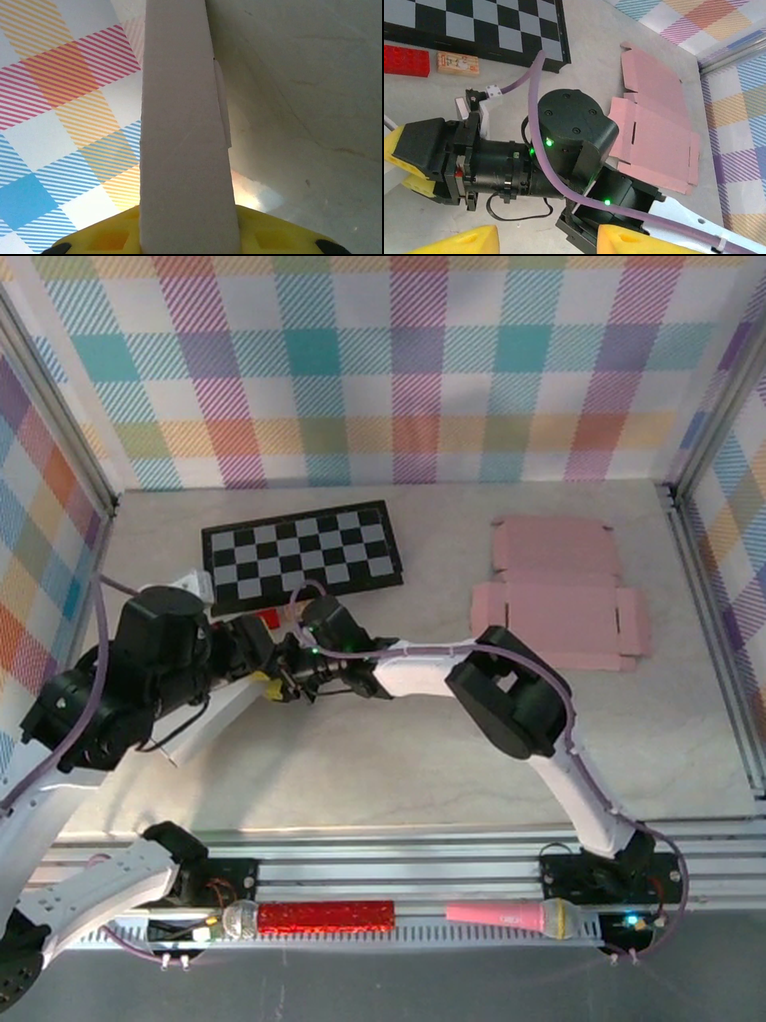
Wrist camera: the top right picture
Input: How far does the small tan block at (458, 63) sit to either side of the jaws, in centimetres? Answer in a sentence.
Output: The horizontal offset in the image from the tool tip to the small tan block at (458, 63) is 13.0 centimetres left.
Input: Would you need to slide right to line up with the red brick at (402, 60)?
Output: No.
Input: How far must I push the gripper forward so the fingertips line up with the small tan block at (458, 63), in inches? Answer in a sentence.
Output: The small tan block at (458, 63) lies ahead of the gripper tips, along the gripper axis, by 13.3 inches.
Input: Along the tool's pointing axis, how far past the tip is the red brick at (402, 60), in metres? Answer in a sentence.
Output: In the gripper's forward direction, the gap from the tips to the red brick at (402, 60) measures 0.290 metres.
